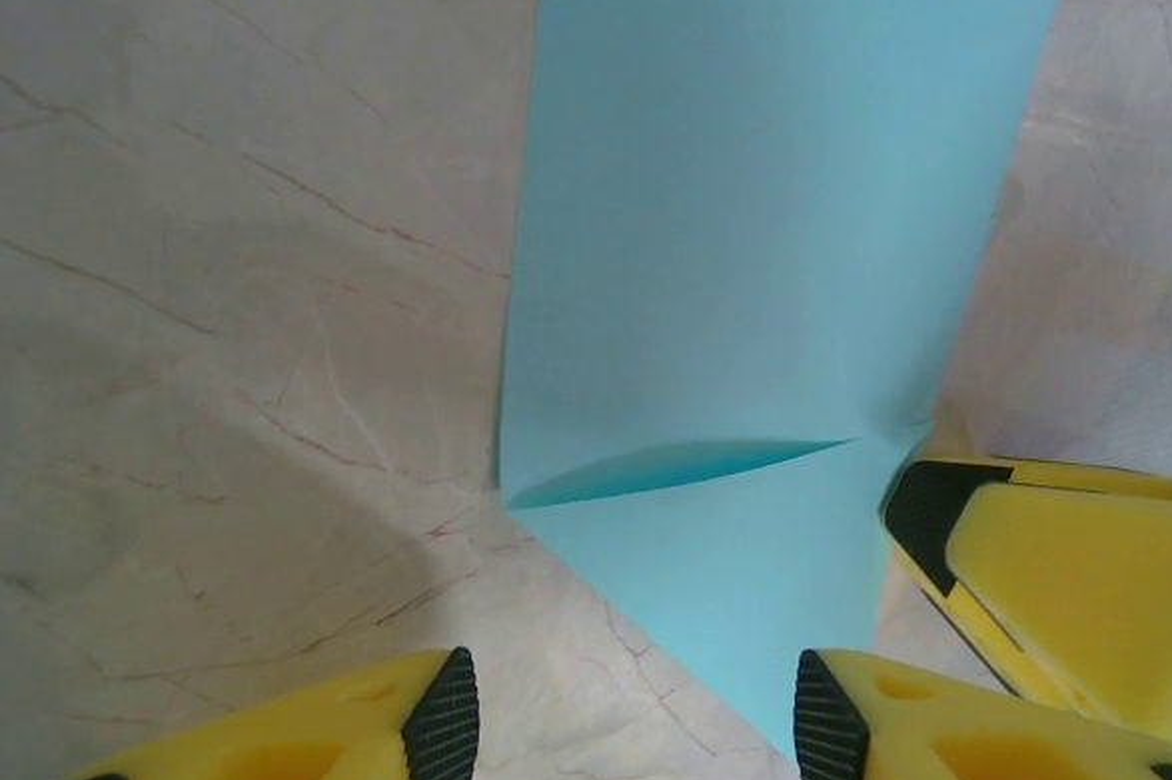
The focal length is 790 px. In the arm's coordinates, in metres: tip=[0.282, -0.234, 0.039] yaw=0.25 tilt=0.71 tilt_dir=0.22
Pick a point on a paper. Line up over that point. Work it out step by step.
Paper: at (779, 100)
Going straight down, the gripper lands at: (532, 598)
Offset right in the image ≈ 0.042 m
Offset up in the image ≈ 0.062 m
Image right, in the arm's axes = (cos(yaw), sin(yaw)) = (cos(0.25), sin(0.25)) = (0.969, 0.247)
Image up, in the arm's axes = (-sin(yaw), cos(yaw)) = (-0.247, 0.969)
Move = offset right × image right + offset up × image up = 0.042 × (0.969, 0.247) + 0.062 × (-0.247, 0.969) = (0.025, 0.070) m
Goal = tip + move = (0.282, -0.234) + (0.025, 0.070) = (0.307, -0.164) m
Distance to move = √(0.025² + 0.070²) = 0.074 m
Lined up to begin with (within 0.02 m)? 0.074 ≥ 0.02, so no
